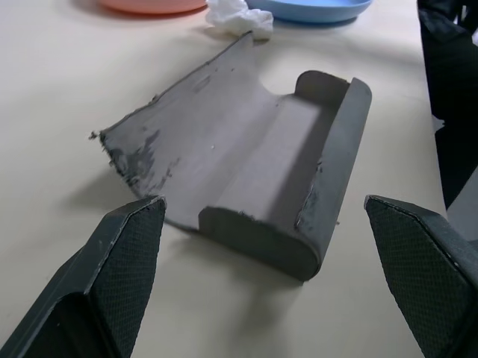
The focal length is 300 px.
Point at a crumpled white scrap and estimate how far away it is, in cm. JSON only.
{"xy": [237, 17], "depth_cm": 31.8}
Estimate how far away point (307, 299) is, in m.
0.126
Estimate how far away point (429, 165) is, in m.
0.201
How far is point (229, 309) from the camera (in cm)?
12.2
